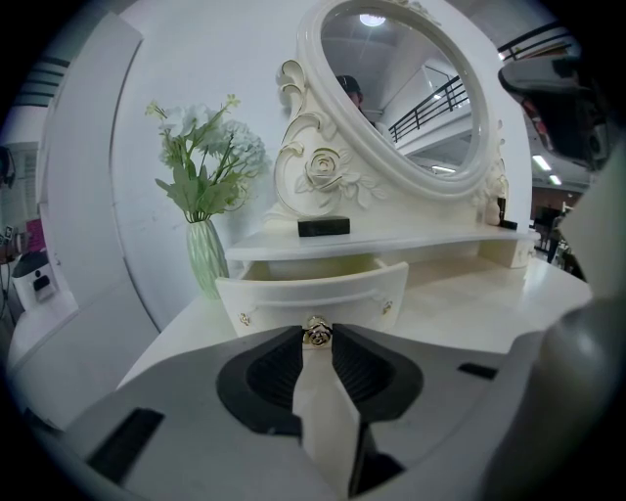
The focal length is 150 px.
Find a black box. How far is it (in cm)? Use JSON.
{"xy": [323, 228], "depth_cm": 17.0}
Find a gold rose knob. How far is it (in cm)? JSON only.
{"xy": [315, 334], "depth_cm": 10.2}
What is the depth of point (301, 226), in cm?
17.3
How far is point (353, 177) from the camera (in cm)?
23.5
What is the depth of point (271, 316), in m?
0.11
